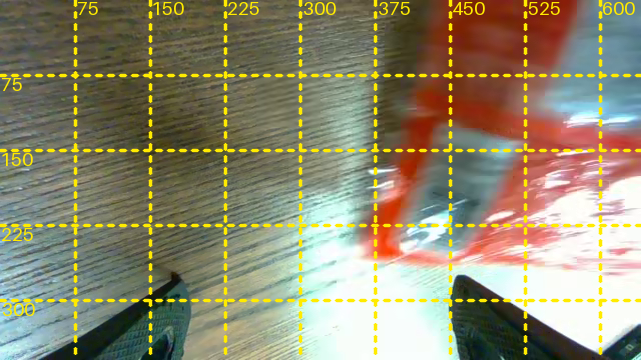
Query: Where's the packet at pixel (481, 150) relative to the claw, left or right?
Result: Right
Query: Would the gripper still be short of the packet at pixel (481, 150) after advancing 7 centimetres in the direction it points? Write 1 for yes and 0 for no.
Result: 0
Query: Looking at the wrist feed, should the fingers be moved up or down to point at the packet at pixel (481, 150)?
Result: Up
